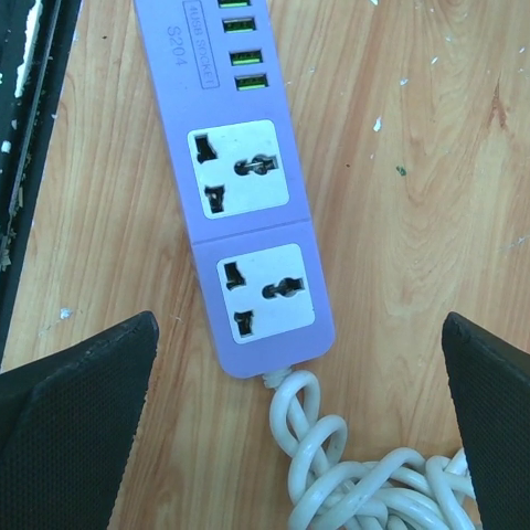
Along the gripper's pointing direction, the purple power strip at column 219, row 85 lies ahead of the fingertips by 8.5 cm.
Measured against the claw, the purple power strip lies left.
